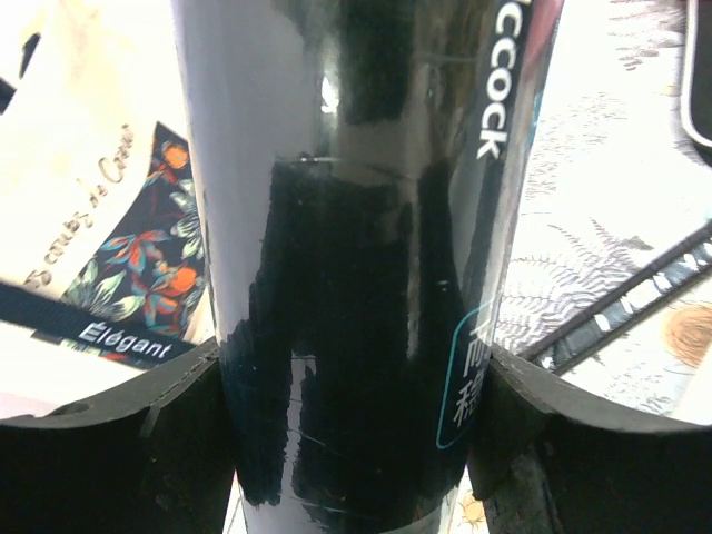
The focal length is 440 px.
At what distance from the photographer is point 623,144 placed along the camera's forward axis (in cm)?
32.3

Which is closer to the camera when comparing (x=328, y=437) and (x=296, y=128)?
(x=296, y=128)

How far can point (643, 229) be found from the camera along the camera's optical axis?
294mm

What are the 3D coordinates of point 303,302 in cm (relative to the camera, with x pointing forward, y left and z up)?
(7.3, 0.9, -0.5)

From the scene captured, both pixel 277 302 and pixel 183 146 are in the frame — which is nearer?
pixel 277 302

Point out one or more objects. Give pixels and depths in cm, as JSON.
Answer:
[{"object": "tube", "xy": [356, 223], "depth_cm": 6.6}]

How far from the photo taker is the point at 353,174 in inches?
2.49

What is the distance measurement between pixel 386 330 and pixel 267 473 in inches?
1.86

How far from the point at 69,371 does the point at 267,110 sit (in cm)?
43.1

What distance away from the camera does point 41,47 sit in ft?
0.968

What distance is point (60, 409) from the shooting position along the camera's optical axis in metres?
0.072

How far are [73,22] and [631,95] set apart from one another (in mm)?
431

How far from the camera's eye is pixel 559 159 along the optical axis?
0.345 m

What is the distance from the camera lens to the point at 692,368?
0.824ft

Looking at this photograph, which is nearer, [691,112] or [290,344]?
[290,344]

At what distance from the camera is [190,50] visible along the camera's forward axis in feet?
0.215

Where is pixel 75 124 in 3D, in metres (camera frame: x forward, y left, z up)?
(0.317, 0.209, 0.109)

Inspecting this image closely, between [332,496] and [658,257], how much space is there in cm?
25.5
